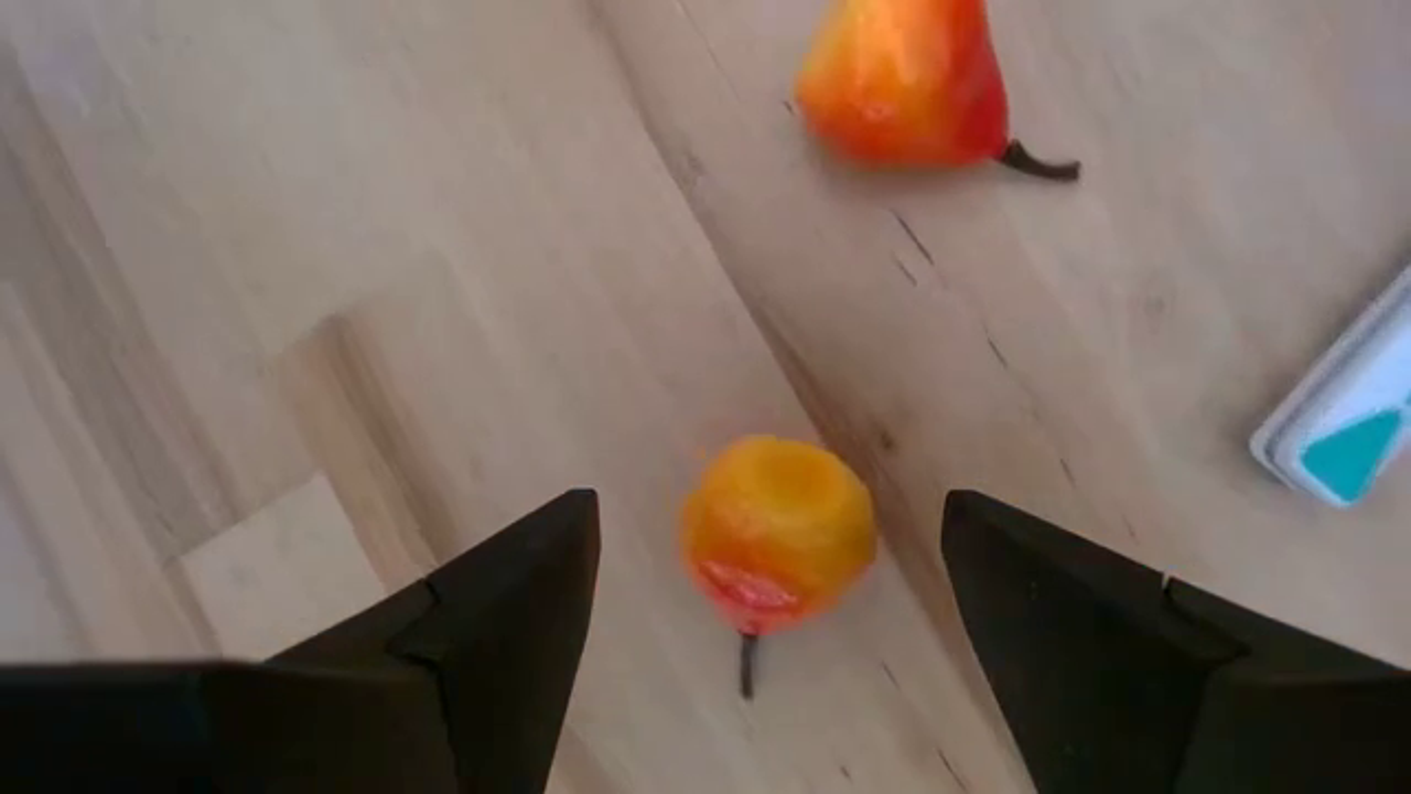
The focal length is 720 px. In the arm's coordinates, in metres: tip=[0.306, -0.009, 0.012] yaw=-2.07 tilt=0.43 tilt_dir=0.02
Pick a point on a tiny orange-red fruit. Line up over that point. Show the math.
Tiny orange-red fruit: at (777, 530)
Going straight down, the gripper lands at: (777, 527)
Gap right in the image ≈ 0.001 m
Gap up in the image ≈ 0.000 m
Image right, in the arm's axes = (cos(yaw), sin(yaw)) = (cos(-2.07), sin(-2.07)) = (-0.479, -0.878)
Image up, in the arm's axes = (-sin(yaw), cos(yaw)) = (0.878, -0.479)
Move = gap right × image right + gap up × image up = 0.001 × (-0.479, -0.878) + 0.000 × (0.878, -0.479) = (0.000, -0.001) m
New position = tip + move = (0.306, -0.009) + (0.000, -0.001) = (0.306, -0.010) m
Length of the move = √(0.000² + (-0.001)²) = 0.001 m
Lined up already (within 0.02 m)? 0.001 < 0.02, so yes
